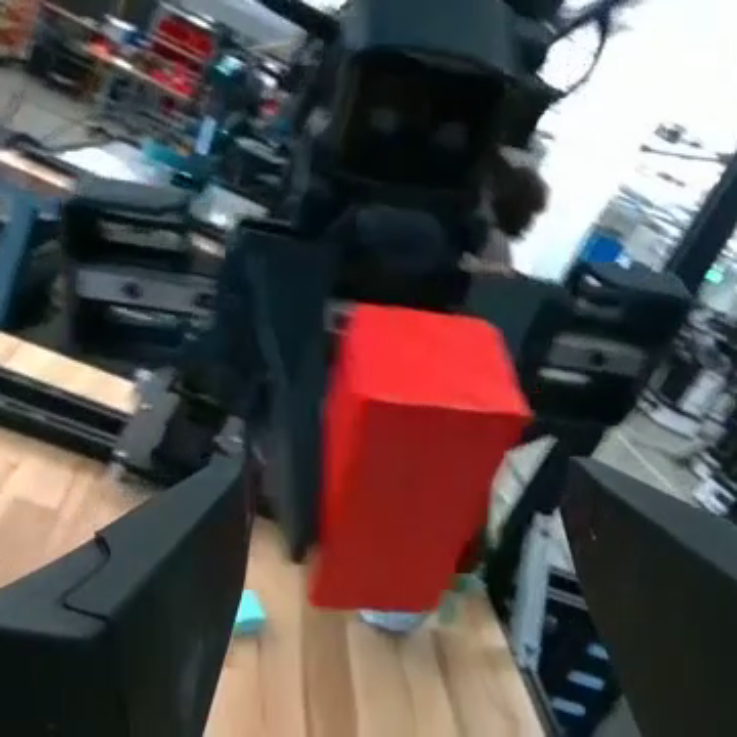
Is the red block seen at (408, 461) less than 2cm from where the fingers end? yes
